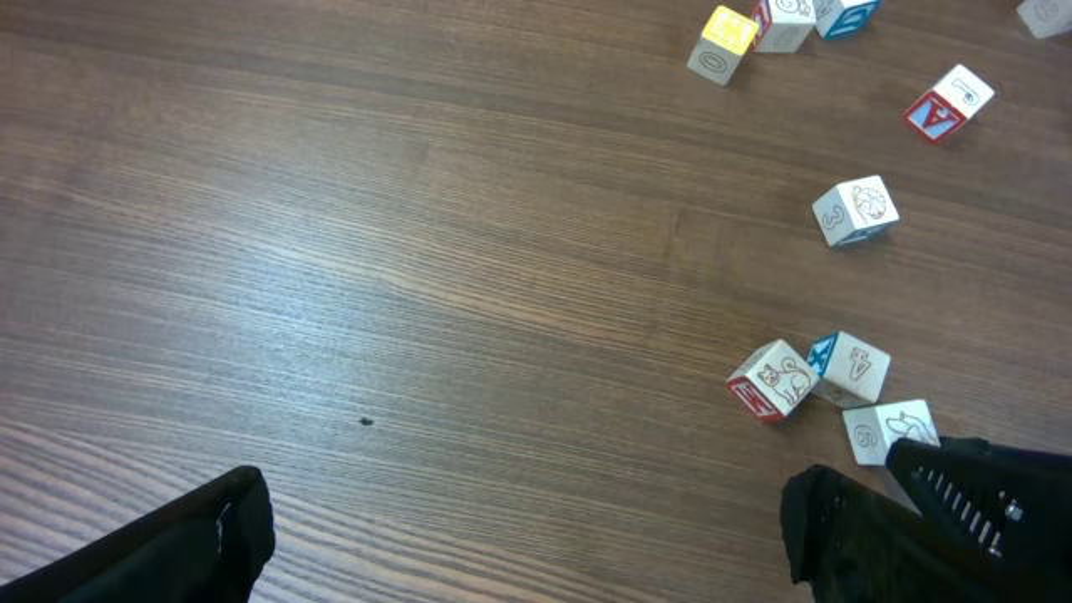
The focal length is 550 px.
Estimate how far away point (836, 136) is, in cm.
36.4
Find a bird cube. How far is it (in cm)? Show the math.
Location: (773, 382)
Edge pixels: (748, 406), (798, 356)
Size in the image = sqrt((798 - 748)**2 + (406 - 356)**2) = 71 px
Actual size ~ 3.7 cm
Depth = focal length * actual size / size in the image = 550 * 3.7 / 71 = 28.7 cm
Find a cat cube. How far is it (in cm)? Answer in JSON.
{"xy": [880, 424], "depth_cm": 28.3}
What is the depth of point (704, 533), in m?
0.292
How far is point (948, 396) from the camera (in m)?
0.318
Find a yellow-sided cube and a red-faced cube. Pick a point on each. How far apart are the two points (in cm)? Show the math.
Yellow-sided cube: pixel (731, 30), depth ~ 34.7 cm
Red-faced cube: pixel (950, 103), depth ~ 34.0 cm
Gap across the image ~ 14.5 cm
Depth gap = 34.7 - 34.0 = 0.7 cm
Total distance = sqrt(gap across the image**2 + depth gap**2) = sqrt(14.5**2 + 0.7**2) = 14.5 cm
